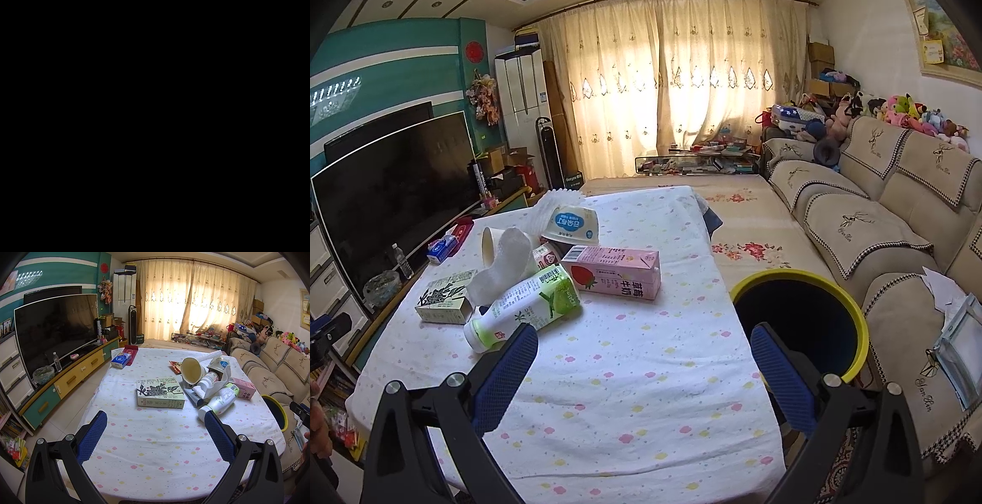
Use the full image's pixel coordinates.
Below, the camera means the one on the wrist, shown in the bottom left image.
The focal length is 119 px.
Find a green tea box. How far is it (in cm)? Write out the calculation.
Location: (160, 392)
Edge pixels: (136, 392), (183, 393)
Apparent size = √((183 - 136)² + (393 - 392)²) = 47 px
Real size ≈ 12.8 cm
Depth = focal length × real size / apparent size = 119 × 12.8 / 47 = 32.4 cm
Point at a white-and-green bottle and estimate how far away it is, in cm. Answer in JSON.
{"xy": [219, 401], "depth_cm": 27.2}
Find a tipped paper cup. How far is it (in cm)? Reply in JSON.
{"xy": [190, 371], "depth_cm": 36.0}
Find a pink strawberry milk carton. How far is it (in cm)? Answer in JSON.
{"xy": [245, 389], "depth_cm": 32.9}
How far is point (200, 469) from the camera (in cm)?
17.7
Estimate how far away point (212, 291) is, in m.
1.955
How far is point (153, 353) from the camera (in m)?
0.540
